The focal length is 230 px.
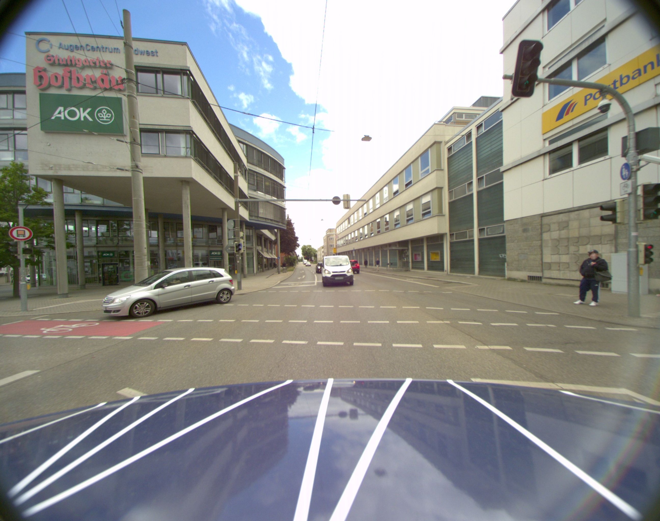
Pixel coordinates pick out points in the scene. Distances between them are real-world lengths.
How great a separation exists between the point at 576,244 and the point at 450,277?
8.66 m

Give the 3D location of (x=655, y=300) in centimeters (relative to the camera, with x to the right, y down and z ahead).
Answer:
(1090, 124, 779)

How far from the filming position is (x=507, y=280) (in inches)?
538

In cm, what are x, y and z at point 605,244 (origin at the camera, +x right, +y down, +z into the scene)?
(1076, -73, 910)

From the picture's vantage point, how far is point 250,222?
96.3 ft

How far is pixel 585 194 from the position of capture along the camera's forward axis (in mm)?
9659

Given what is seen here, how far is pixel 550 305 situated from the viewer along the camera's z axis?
7.82 metres

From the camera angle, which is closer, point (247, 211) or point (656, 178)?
point (656, 178)

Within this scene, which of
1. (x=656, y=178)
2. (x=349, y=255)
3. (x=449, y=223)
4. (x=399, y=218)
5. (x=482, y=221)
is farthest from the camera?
(x=349, y=255)

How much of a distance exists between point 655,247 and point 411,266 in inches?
763

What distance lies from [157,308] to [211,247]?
864 inches

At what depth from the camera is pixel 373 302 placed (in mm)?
9229

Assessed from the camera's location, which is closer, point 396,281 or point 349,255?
point 396,281

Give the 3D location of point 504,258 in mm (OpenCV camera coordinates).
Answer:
(11038, -268, 14791)

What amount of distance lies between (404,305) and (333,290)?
229 inches

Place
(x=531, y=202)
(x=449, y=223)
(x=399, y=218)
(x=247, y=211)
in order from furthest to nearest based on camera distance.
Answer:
(x=399, y=218)
(x=247, y=211)
(x=449, y=223)
(x=531, y=202)

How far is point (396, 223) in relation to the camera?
30004 mm

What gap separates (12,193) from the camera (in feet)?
47.7

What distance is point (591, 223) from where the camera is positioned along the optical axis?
9.52 meters

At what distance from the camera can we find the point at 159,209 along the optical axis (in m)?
21.1

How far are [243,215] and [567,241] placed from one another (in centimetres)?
2584

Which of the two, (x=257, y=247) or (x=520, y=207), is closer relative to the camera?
(x=520, y=207)

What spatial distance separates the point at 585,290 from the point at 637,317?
1625mm
